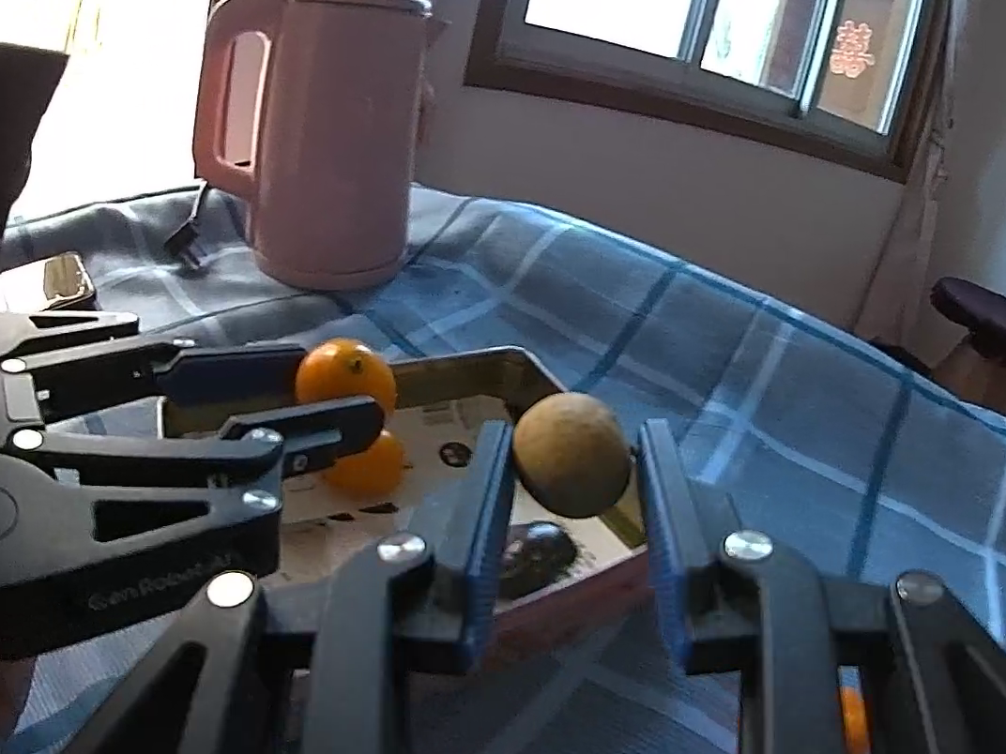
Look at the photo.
Operator: which direction does the brown-yellow round fruit located at 569,440 need to be dragged to reach the pink kettle, right or left?
Robot: left
Operator: The pink kettle stays put while the brown-yellow round fruit located at 569,440 is moved to it. Is that move closer to the camera or farther from the camera?
Robot: farther
Operator: Relative to where the pink kettle is in the frame, is the brown-yellow round fruit located at 569,440 up or down?
Robot: down
Operator: Estimate the width of the brown-yellow round fruit located at 569,440: is it above 2 in?
Robot: No.
